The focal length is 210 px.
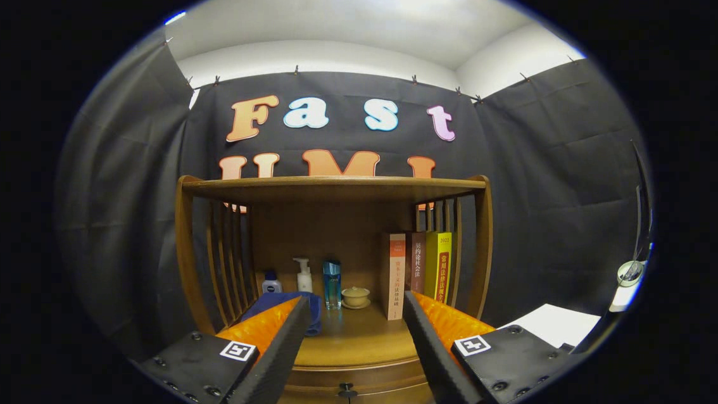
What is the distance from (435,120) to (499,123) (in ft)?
1.647

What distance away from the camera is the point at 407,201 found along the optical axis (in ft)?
2.028

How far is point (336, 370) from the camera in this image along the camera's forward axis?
0.253 meters

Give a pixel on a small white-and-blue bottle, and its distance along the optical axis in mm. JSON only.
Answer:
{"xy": [271, 283], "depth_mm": 539}

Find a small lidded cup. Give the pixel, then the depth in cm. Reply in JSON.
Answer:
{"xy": [356, 296], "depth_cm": 53.2}

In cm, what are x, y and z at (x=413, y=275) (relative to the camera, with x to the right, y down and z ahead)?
(14.0, 21.3, 48.4)

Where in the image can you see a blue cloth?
(313, 311)

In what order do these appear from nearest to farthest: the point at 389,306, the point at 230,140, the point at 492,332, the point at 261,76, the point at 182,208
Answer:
the point at 492,332 → the point at 182,208 → the point at 389,306 → the point at 230,140 → the point at 261,76

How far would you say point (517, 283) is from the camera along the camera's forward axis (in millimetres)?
954

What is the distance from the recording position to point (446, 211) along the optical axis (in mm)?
482

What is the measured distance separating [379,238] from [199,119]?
1235mm

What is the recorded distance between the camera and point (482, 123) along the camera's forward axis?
117.4 cm

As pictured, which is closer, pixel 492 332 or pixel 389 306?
pixel 492 332

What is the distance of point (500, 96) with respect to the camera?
3.312ft

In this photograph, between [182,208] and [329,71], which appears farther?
[329,71]

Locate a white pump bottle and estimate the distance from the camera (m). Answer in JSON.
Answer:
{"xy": [304, 277], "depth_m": 0.560}

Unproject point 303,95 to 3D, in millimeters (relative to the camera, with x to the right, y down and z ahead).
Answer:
(-302, -695, 999)

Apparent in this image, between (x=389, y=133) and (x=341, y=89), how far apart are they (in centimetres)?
43.4

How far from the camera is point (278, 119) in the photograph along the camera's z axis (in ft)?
3.101

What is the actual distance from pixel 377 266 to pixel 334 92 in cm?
105.8

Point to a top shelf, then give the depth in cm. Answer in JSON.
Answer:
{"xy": [332, 187], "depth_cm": 32.7}

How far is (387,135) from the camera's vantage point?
1.015m

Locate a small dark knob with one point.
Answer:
(348, 392)
